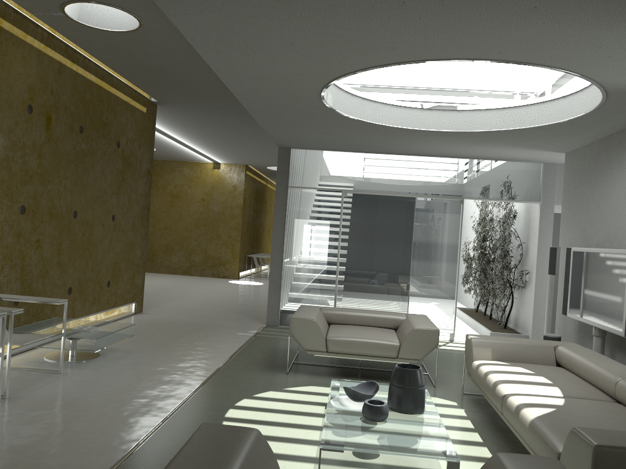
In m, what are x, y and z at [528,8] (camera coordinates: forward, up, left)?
(2.93, 1.22, -1.16)

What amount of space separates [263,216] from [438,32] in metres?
15.8

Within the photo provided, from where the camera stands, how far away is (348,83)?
5548mm

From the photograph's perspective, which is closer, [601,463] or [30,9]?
[601,463]

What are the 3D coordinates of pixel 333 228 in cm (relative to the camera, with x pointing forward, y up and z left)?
(813, 10, -31)

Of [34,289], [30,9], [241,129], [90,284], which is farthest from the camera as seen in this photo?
[241,129]

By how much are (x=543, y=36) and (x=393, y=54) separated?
976 millimetres

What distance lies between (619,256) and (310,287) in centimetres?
431

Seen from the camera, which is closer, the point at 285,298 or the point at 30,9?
the point at 30,9

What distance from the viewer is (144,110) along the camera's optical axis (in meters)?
8.13

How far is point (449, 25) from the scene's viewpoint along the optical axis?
322 centimetres

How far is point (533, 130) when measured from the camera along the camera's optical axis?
5.86 metres

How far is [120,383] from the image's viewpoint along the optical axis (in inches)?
185

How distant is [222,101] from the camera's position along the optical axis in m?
8.08

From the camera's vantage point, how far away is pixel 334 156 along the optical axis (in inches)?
321

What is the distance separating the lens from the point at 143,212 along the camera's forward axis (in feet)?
27.5

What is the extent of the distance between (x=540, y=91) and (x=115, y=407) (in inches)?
189

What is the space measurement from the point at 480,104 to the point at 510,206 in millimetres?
3166

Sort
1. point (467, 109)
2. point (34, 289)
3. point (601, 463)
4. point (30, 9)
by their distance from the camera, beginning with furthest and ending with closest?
point (467, 109)
point (34, 289)
point (30, 9)
point (601, 463)

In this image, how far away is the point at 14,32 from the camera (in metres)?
5.05

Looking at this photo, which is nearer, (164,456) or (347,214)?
(164,456)

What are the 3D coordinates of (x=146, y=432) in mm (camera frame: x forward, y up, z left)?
(3634, -1330, 1117)

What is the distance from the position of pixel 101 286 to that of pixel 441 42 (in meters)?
5.48
